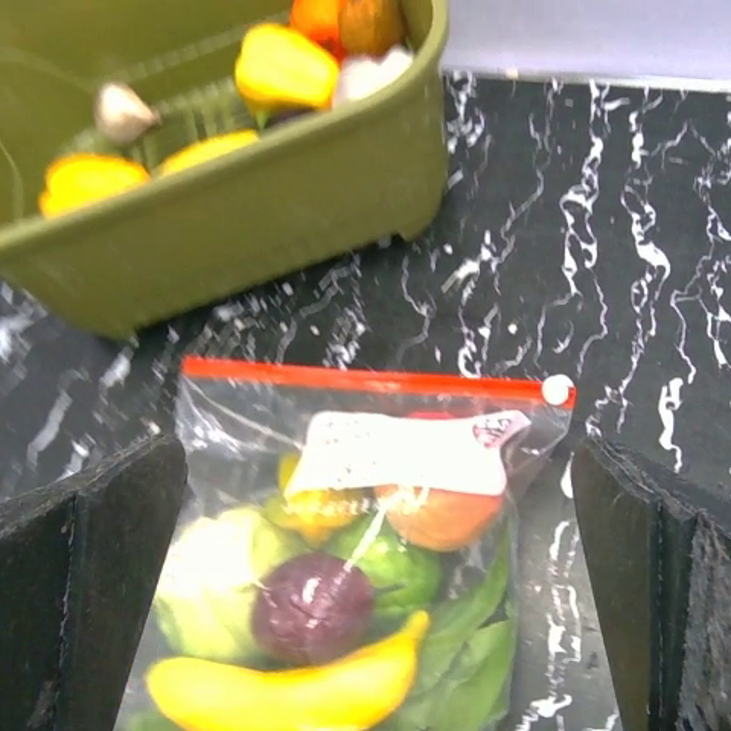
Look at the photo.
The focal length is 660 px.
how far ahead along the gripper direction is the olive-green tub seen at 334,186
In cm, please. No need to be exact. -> 31 cm.
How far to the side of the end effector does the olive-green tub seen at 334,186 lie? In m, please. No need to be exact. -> Left 0.04 m.
